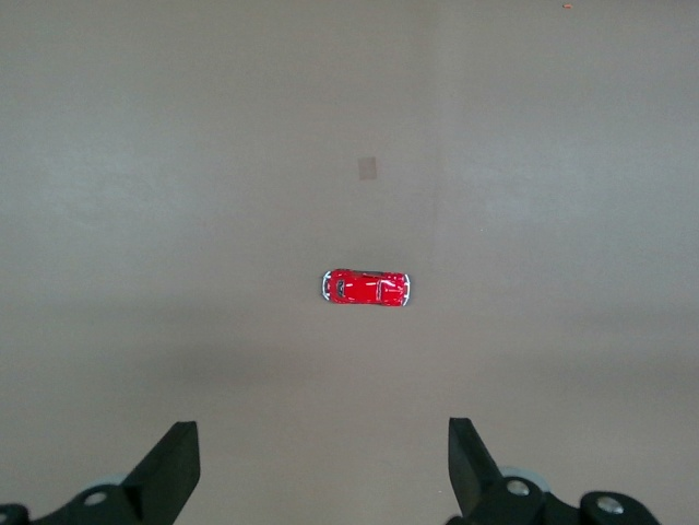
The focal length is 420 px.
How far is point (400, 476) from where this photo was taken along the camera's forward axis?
0.612m

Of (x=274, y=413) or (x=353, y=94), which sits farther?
(x=274, y=413)

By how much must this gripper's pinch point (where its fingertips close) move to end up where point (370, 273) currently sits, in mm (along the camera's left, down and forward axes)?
(-35, -53, 414)

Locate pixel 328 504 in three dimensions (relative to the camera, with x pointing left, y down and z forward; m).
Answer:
(0.036, 0.348, 0.616)

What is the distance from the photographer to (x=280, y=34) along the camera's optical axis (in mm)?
561

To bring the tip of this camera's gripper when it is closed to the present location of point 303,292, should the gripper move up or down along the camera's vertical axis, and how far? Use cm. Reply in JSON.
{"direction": "up", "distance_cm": 2.7}

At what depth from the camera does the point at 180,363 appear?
598mm

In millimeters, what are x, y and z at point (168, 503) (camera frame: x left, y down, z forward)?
(56, 71, 126)

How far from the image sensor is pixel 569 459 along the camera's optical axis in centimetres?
60.8

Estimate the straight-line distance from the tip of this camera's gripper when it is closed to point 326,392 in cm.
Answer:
45.3

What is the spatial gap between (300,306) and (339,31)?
37.5cm

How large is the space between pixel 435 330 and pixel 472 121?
0.290 metres

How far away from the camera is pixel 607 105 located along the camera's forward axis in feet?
1.861

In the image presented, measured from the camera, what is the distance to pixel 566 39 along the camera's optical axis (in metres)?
0.561

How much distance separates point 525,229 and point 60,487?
76.3 cm

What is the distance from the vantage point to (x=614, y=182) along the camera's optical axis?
0.576 metres

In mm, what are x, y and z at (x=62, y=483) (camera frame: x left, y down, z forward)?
(423, 316, 612)

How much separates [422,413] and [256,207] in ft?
1.223

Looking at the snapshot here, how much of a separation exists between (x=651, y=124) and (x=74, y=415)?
35.56 inches

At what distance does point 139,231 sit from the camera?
0.583m

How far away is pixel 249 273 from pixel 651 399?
0.598 metres

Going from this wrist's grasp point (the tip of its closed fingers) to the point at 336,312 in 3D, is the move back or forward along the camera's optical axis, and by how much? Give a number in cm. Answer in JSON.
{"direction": "forward", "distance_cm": 42.8}

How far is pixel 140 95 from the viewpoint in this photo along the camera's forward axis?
0.568 meters
